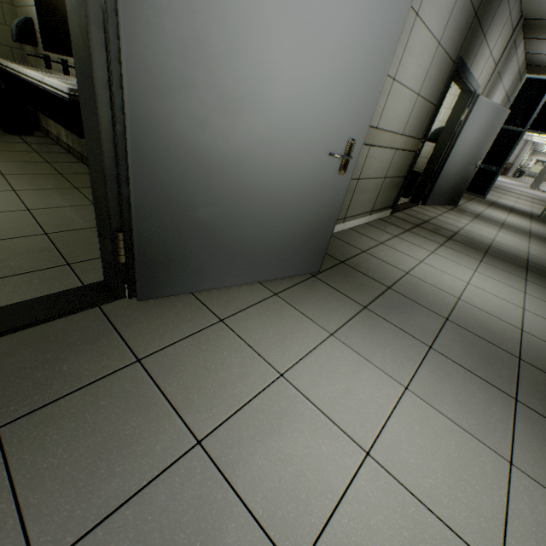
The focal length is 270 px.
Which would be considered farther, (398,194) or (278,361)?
(398,194)

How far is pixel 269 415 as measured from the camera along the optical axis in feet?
3.99

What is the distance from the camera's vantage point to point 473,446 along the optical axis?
1293mm

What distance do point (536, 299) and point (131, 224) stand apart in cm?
388

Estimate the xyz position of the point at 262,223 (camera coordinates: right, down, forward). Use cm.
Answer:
(-7, -32, 177)

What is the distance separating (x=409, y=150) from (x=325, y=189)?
2699 mm

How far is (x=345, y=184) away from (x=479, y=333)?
1.55 meters

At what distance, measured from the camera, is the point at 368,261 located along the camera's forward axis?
2854 millimetres

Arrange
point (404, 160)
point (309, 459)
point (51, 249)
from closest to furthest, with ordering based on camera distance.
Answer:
1. point (309, 459)
2. point (51, 249)
3. point (404, 160)

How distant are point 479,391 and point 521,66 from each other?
29.5 feet

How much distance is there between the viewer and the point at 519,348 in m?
2.06

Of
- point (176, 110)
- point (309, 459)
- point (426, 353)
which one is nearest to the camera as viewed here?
point (309, 459)

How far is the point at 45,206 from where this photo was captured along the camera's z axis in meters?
2.45

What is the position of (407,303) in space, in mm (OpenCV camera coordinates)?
(1129, 254, 2293)

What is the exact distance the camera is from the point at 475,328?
85.5 inches

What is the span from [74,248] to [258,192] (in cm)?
144

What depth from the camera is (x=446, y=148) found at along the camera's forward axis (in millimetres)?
5301

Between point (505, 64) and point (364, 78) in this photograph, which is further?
point (505, 64)

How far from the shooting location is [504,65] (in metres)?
5.45

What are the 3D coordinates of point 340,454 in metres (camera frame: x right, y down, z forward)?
(0.28, 0.76, 1.14)

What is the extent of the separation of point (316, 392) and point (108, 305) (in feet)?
4.12

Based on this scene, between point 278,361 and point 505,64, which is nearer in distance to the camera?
point 278,361

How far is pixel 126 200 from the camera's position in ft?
4.42
